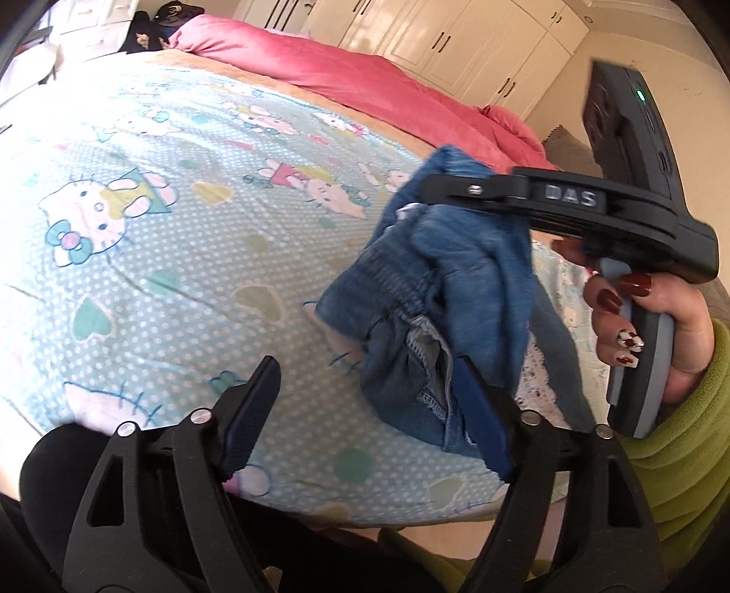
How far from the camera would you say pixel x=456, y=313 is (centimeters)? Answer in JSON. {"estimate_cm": 12.0}
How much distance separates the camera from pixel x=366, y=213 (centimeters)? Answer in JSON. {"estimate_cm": 28.4}
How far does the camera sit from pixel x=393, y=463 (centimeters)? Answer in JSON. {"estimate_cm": 13.6}
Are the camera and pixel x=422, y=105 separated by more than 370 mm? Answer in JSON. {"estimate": true}
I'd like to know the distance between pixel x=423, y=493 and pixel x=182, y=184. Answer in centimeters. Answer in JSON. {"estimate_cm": 27.9}
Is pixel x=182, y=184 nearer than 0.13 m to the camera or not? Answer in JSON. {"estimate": false}
